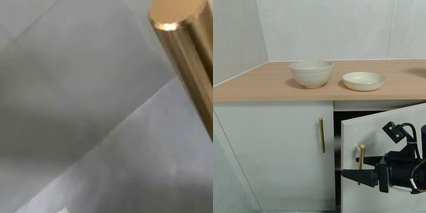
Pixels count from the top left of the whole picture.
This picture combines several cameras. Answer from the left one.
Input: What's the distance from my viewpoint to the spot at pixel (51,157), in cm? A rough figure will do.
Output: 102 centimeters
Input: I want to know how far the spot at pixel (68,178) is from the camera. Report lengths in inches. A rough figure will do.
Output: 45 inches
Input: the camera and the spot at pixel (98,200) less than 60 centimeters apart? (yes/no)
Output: No
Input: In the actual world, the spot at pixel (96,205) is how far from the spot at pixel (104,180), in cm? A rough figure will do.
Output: 7 centimeters
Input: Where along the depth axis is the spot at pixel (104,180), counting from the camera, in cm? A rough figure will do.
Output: 107 centimeters
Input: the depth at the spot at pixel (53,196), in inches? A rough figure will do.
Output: 45 inches
